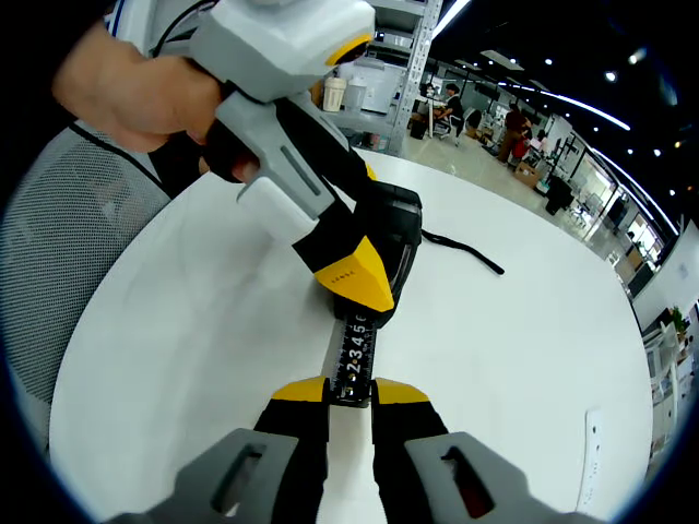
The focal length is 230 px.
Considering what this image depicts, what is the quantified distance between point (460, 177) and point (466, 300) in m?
2.729

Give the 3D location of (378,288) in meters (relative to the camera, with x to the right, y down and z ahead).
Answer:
(0.014, 0.011, 0.128)

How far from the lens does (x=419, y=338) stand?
170 millimetres

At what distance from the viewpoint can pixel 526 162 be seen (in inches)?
129.26

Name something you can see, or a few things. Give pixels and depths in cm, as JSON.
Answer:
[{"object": "blade", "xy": [356, 355], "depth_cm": 13.0}, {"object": "case", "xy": [387, 236], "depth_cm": 12.7}]

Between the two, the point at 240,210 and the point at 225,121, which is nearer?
the point at 225,121

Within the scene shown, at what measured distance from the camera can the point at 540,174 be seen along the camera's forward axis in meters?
3.022

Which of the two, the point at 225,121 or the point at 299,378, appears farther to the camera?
the point at 299,378

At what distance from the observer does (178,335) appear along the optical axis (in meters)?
0.132

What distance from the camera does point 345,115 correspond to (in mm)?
784

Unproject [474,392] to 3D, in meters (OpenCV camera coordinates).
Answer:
(0.094, 0.096, 0.143)

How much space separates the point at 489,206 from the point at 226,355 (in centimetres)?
43.9

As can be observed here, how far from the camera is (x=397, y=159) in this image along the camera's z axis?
408 millimetres

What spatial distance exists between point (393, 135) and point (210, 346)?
0.903 m

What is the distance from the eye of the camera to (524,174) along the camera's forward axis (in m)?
3.140

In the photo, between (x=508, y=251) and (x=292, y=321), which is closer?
(x=292, y=321)

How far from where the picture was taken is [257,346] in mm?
144

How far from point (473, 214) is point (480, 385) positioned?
26.3 cm
